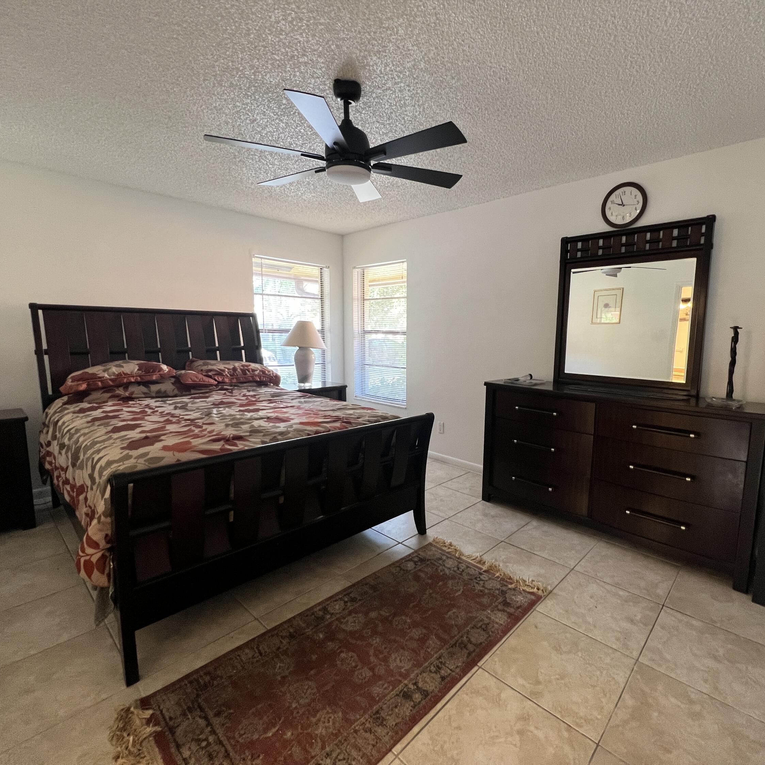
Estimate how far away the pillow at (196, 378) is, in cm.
337.1
